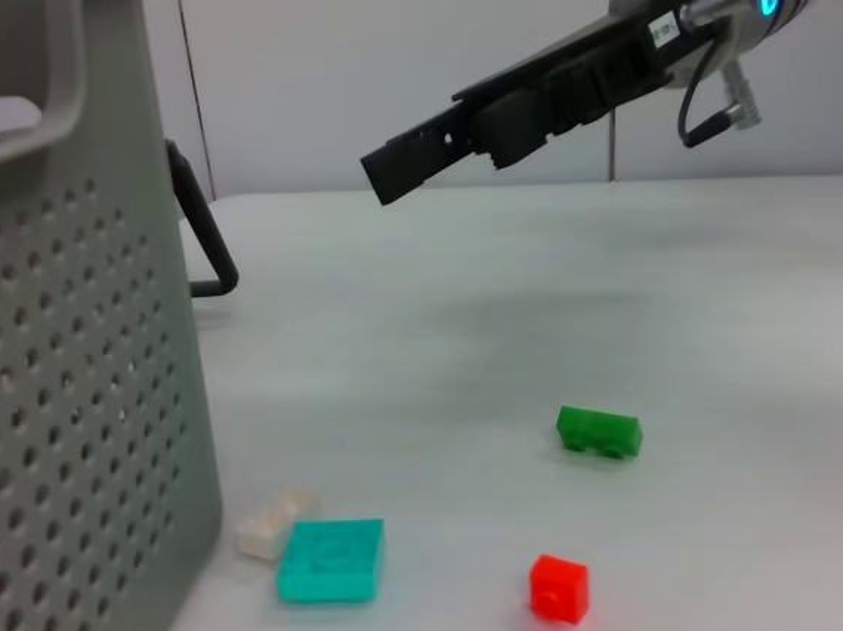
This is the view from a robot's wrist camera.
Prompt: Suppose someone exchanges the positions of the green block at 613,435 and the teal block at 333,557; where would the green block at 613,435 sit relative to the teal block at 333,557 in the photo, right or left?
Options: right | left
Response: left

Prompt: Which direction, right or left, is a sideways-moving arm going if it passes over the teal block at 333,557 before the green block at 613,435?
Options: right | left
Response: right

